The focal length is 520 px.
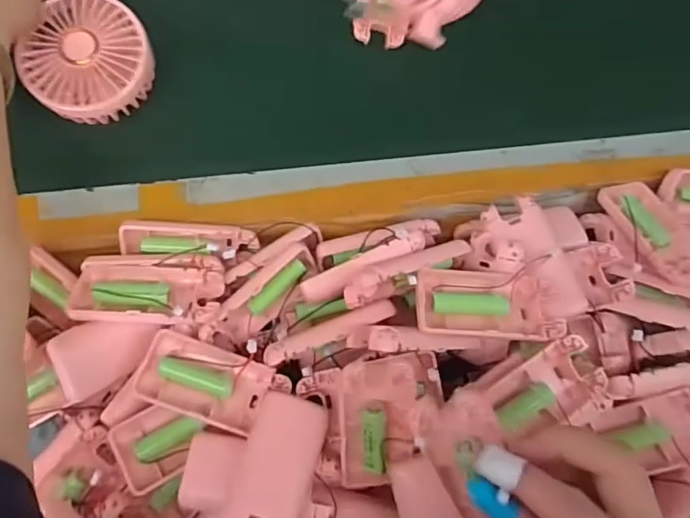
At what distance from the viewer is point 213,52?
0.59 metres

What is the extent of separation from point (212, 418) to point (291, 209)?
161 mm

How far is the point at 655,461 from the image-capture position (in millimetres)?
351

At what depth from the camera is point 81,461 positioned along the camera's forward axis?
0.34 metres

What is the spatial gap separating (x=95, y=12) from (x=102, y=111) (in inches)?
2.72

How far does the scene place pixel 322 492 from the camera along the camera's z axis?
0.32 metres

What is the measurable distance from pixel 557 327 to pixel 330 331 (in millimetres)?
146

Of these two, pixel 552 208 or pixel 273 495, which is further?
pixel 552 208

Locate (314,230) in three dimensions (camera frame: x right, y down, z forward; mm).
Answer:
(-22, -21, 376)

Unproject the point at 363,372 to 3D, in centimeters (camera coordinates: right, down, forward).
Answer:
(1.0, 6.5, 30.2)

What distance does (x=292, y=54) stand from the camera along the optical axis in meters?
0.59

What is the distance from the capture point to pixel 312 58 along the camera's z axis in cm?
58.7

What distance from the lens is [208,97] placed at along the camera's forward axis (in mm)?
609

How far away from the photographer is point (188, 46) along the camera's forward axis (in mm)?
591

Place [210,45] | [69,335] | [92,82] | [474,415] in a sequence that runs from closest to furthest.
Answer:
[474,415]
[69,335]
[92,82]
[210,45]

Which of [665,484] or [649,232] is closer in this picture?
[665,484]

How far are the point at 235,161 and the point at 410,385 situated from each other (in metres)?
0.41

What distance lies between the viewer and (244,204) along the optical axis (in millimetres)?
394

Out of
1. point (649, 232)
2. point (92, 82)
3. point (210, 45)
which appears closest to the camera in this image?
point (92, 82)

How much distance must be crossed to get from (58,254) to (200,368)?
0.14 metres

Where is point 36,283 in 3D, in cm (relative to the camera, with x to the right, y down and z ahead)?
(-21.7, 1.7, 35.9)

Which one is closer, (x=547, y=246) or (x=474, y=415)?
(x=474, y=415)

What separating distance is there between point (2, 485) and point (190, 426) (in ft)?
0.43
